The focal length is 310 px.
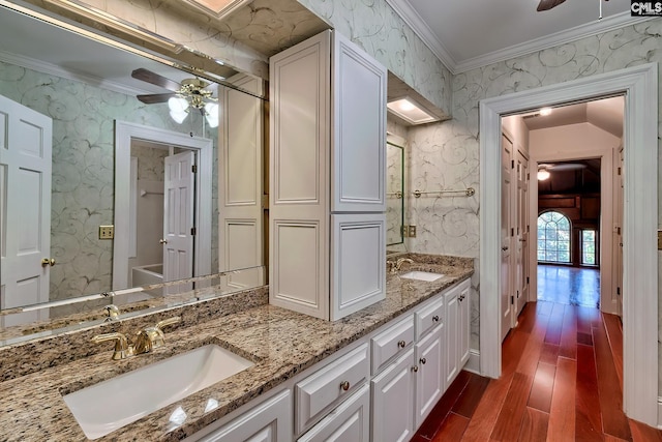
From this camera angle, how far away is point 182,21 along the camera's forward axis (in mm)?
1229

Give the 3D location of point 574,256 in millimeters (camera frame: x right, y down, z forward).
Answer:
(6215, 897, 7793)

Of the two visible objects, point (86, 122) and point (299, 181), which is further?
point (299, 181)

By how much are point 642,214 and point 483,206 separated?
2.91 feet

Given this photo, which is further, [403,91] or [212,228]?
[403,91]

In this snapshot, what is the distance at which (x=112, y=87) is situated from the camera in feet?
3.68

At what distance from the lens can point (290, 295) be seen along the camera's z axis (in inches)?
57.9

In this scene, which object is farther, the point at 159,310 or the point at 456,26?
the point at 456,26

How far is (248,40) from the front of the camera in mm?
1409

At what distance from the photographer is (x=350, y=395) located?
1163 millimetres

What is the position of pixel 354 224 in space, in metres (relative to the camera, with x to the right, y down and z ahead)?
(0.11, 0.01, 1.44)

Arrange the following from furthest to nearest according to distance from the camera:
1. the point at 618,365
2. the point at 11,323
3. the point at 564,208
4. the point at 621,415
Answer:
1. the point at 564,208
2. the point at 618,365
3. the point at 621,415
4. the point at 11,323

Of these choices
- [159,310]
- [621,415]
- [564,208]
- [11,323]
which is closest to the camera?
[11,323]

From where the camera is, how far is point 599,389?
2.23m

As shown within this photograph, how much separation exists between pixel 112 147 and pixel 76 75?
25 centimetres

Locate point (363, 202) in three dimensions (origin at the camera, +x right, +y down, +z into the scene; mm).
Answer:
(159, -91, 1486)

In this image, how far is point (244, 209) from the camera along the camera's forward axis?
157 centimetres

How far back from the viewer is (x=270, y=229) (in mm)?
1535

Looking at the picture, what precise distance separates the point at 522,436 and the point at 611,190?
3.59 metres

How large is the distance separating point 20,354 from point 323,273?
0.98 m

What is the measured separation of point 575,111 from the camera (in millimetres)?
3555

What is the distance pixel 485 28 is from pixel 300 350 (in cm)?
229

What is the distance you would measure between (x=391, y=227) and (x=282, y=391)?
191cm
